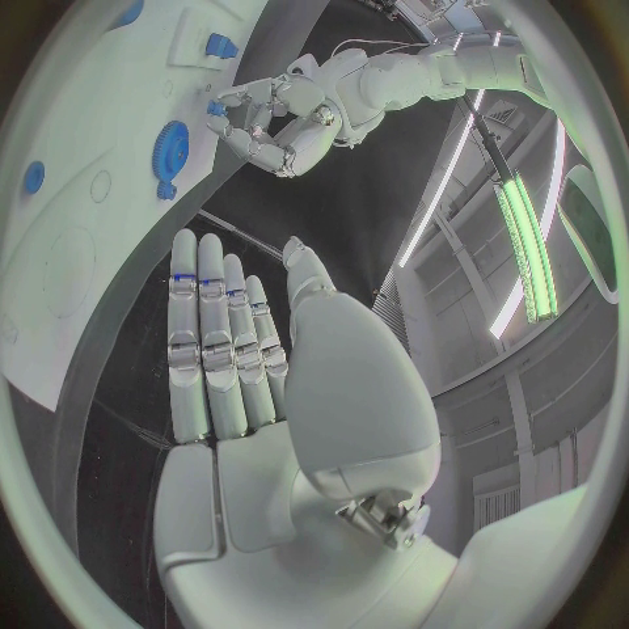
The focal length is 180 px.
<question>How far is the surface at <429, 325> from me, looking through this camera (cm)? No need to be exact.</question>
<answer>218 cm</answer>
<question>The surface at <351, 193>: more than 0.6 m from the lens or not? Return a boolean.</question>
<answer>true</answer>
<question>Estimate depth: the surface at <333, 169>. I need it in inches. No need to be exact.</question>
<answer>33 in</answer>
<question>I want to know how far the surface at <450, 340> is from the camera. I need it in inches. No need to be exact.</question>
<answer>78 in</answer>
